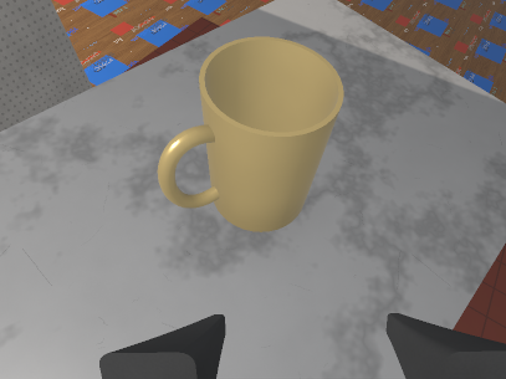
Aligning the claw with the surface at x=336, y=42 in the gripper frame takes six centimetres to the right and nineteen centimetres up.
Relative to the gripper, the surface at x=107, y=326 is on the left.
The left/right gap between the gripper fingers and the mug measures three centimetres to the left.
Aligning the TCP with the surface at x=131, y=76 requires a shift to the left.
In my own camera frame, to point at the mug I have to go up.
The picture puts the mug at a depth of seventeen centimetres.
